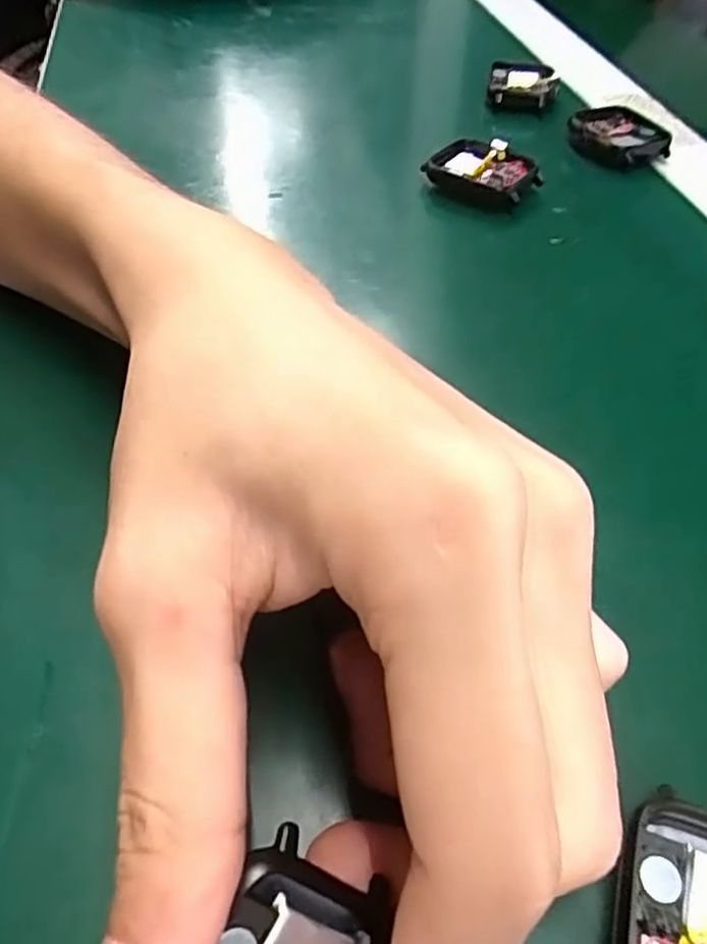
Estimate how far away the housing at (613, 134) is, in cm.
32.1
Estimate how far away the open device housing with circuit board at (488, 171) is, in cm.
29.4
